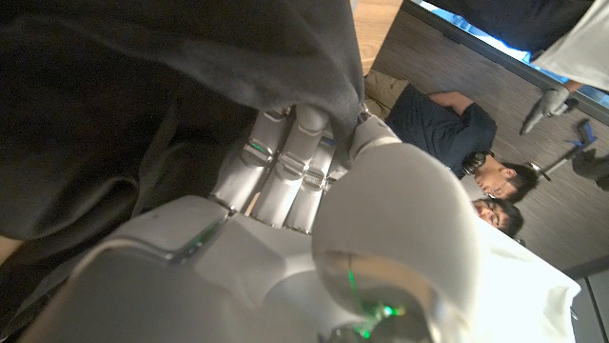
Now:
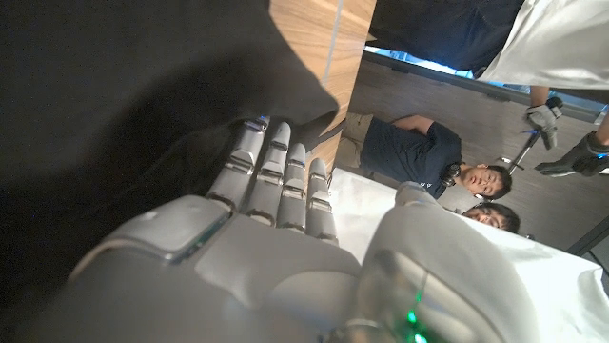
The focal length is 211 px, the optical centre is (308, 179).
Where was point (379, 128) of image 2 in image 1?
[411, 97]
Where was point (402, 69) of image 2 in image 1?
[454, 37]
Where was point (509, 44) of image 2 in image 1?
[581, 26]
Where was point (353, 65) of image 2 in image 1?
[387, 14]
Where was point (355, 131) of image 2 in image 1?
[385, 94]
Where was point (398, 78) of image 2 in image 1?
[446, 47]
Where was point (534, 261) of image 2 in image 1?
[511, 260]
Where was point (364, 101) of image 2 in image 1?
[402, 65]
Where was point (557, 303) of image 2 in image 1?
[517, 300]
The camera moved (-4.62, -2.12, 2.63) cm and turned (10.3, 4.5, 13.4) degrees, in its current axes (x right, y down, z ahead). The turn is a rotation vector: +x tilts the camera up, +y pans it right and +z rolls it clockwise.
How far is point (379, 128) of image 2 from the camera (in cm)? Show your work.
Match in image 1: (411, 97)
Lens distortion: small, but non-square pixels can throw off triangulation
Estimated depth ≈ 150.4 cm
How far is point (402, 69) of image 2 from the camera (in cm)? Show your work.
Match in image 1: (454, 37)
Lens distortion: small, but non-square pixels can throw off triangulation
Estimated depth ≈ 153.9 cm
